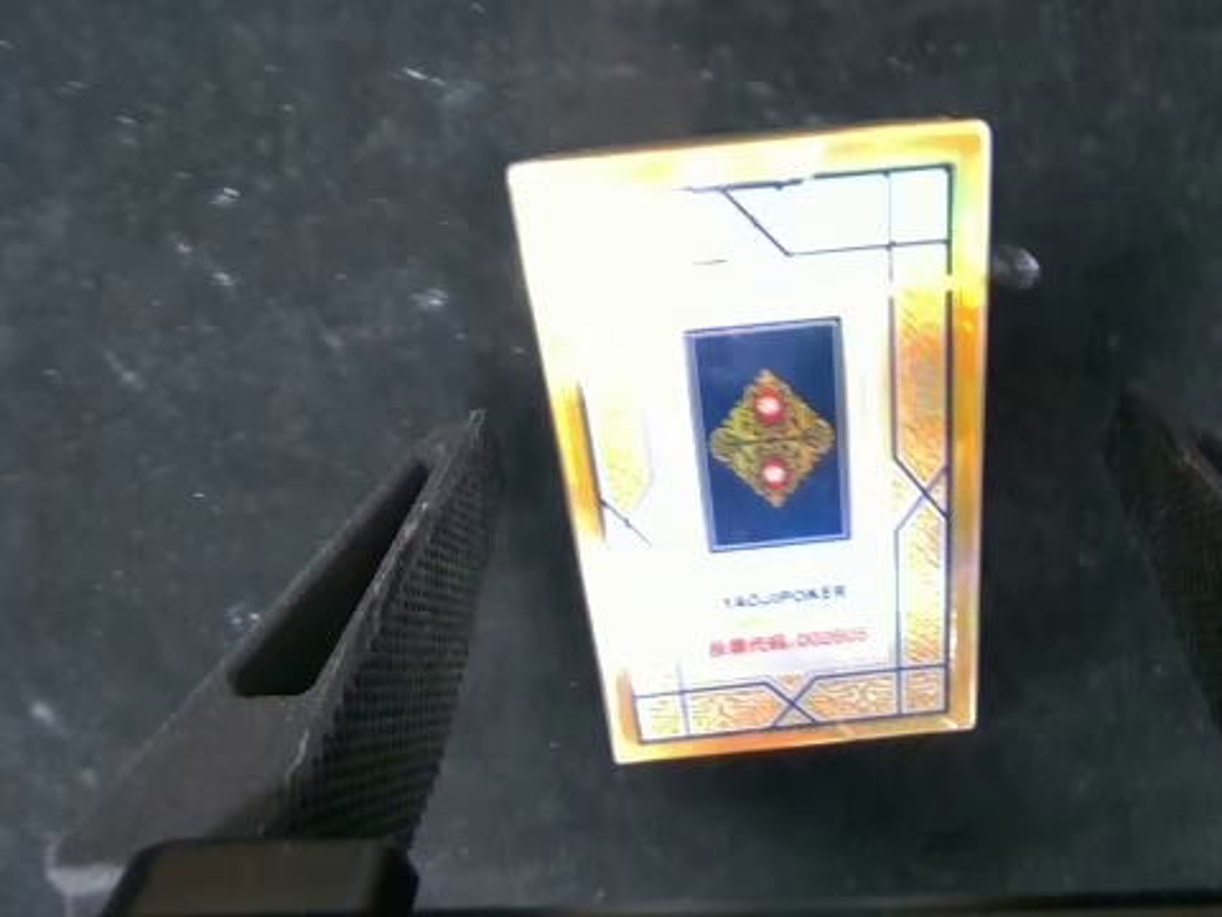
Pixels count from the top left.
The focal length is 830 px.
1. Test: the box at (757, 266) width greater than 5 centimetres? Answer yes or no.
yes
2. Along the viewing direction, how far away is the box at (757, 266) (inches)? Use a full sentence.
The box at (757, 266) lies at roughly 4.3 inches from the camera.
